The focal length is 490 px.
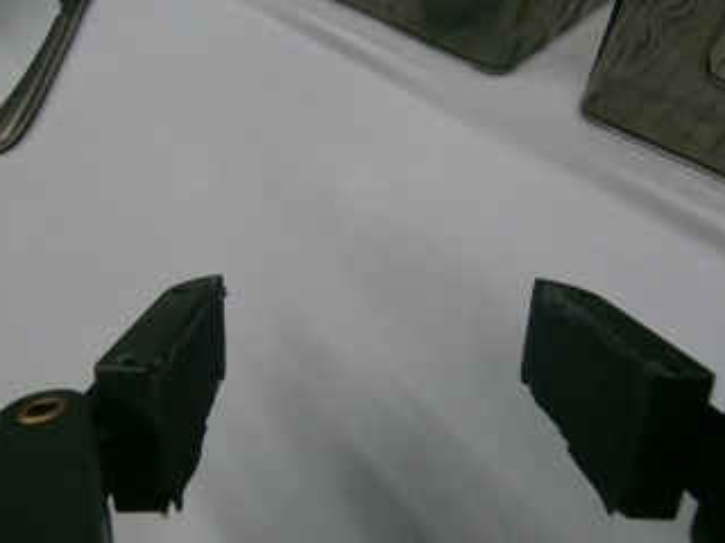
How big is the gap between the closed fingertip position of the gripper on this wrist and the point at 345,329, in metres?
0.038

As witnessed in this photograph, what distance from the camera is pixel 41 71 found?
237 millimetres

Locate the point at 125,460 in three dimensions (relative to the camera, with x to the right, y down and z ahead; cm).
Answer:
(-3.2, 2.6, 6.4)

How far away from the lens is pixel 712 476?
6.6 centimetres

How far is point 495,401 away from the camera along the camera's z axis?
0.439 ft

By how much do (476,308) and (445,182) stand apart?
54 mm

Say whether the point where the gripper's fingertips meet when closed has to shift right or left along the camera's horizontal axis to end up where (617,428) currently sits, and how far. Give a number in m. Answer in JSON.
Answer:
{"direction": "right", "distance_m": 0.037}

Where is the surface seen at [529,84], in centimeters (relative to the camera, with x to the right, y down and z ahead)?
(7.0, -7.9, 21.3)

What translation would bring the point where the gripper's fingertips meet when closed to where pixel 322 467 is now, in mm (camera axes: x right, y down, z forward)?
(-11, 44, 12)

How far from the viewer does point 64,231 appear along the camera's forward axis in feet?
0.585

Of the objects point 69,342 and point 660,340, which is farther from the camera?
point 69,342

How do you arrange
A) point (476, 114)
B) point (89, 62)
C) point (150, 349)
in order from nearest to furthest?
point (150, 349)
point (476, 114)
point (89, 62)

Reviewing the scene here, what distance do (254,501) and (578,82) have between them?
20.1 centimetres

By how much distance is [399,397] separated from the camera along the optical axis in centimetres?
13.5

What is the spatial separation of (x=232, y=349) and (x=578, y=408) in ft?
0.319

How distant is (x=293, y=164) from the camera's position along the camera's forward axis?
192 mm

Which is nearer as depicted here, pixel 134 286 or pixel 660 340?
pixel 660 340

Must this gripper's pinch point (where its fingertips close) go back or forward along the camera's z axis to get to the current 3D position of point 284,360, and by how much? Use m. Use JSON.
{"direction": "forward", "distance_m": 0.030}

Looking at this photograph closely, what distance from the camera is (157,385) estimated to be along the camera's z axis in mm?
62

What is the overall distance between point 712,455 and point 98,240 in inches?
7.16

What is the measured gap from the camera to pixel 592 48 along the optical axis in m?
0.226

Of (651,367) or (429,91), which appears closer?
(651,367)

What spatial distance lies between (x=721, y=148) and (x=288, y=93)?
16.4 cm

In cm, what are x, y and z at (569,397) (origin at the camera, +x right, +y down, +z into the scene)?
(3.5, 2.1, 8.6)

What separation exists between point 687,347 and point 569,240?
4.4cm

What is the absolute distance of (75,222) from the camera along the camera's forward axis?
0.180m

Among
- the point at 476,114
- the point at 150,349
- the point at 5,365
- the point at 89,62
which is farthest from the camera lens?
the point at 89,62
